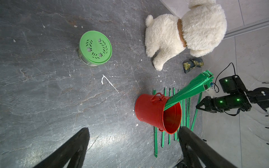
With the gripper as reference, the red storage container at column 151, row 110 sits to the right.
Counting only the direction the gripper points, the green-lidded jar at column 95, row 48 is ahead of the jaw tips by 148 mm.
For alignment with the green-lidded jar at column 95, row 48, the direction of travel is left.
Ignoring sideways offset, the red storage container at column 151, row 110 is ahead of the fingertips along the approach axis by 133 mm.
To line the gripper up with the green-lidded jar at column 95, row 48 in its own frame, it must move 55 mm up.
